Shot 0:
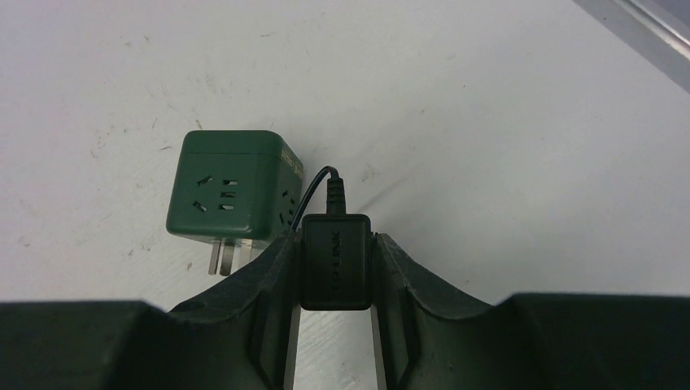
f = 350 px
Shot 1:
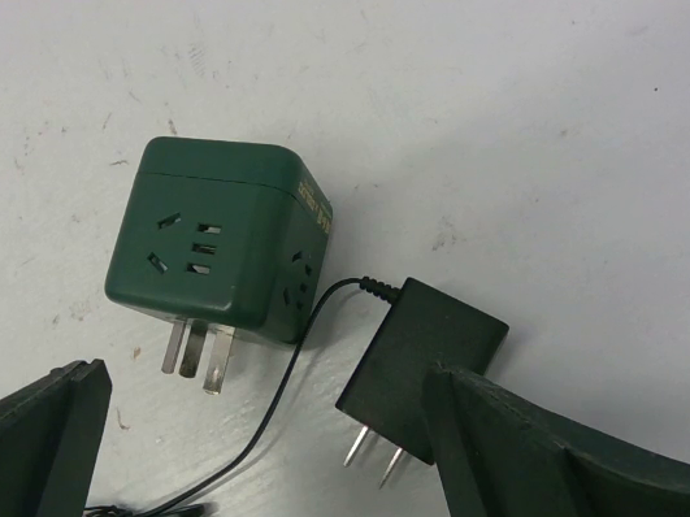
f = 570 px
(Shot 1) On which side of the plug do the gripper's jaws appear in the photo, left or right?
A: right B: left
A
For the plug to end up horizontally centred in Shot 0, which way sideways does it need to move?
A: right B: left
A
